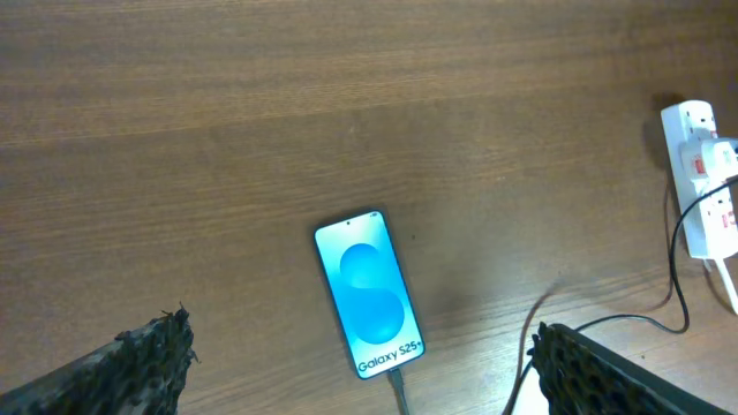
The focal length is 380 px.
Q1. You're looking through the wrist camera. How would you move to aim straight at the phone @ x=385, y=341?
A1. right: 16 millimeters; down: 213 millimeters

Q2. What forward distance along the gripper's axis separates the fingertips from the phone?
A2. 207 millimeters

